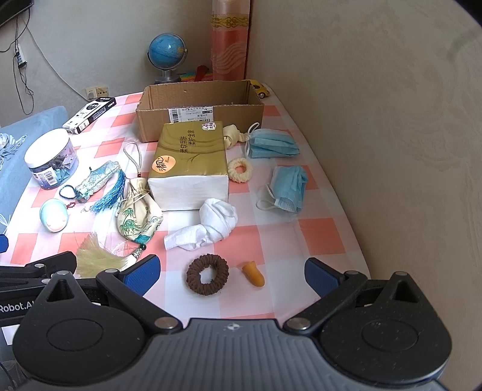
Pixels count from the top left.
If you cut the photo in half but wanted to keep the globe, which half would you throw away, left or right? right
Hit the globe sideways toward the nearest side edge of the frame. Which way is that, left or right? left
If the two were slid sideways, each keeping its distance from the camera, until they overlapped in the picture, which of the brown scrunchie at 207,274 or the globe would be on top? the brown scrunchie
